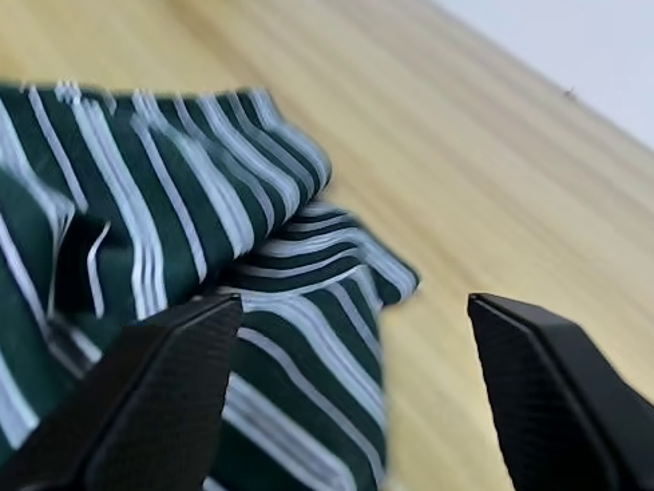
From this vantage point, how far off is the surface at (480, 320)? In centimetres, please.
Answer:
9.3
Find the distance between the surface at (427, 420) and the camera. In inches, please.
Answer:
6.0
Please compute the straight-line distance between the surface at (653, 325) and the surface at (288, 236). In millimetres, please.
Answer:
248
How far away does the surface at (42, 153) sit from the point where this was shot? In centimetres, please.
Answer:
17.6
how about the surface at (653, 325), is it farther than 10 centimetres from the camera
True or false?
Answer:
True
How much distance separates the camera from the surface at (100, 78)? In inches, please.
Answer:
9.7
